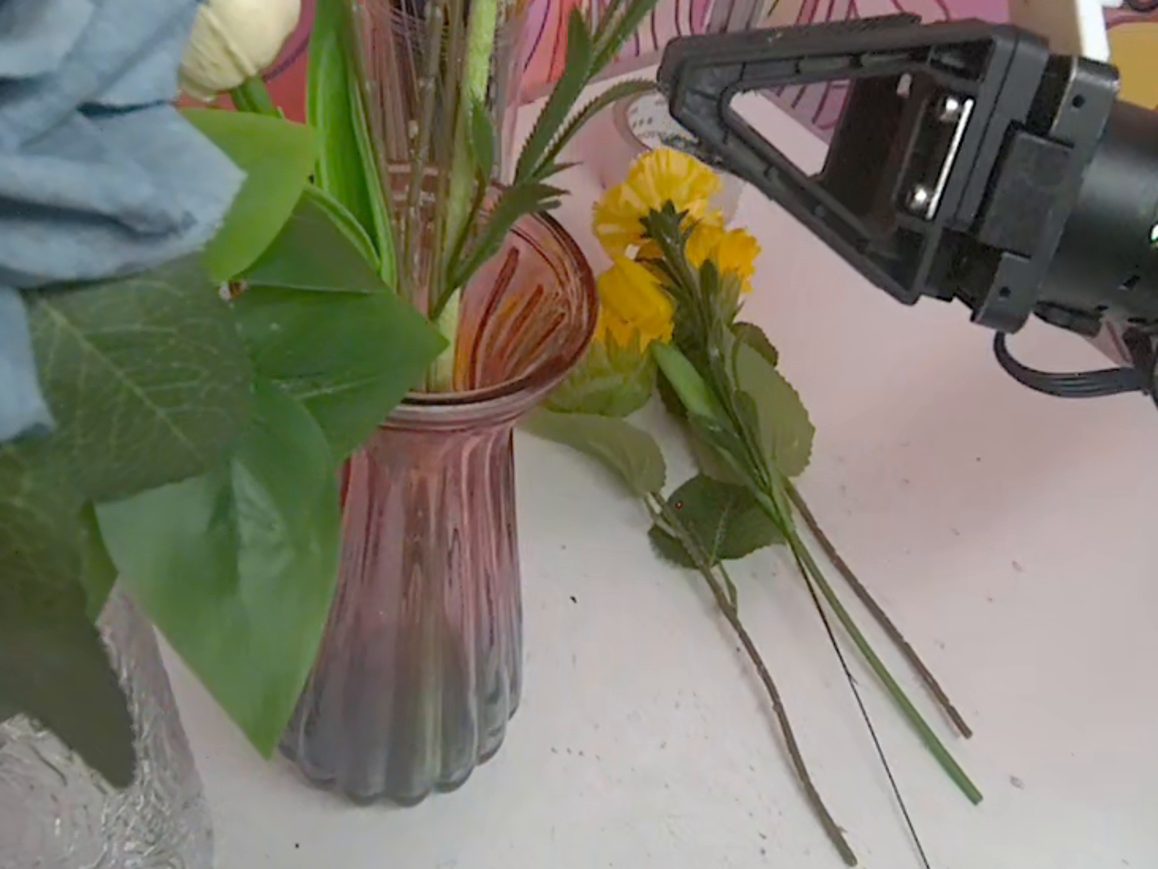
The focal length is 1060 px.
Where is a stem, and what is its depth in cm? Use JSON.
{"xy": [794, 488], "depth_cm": 56.4}
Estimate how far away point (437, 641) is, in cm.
35.5
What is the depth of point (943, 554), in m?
0.564
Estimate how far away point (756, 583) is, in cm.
52.6
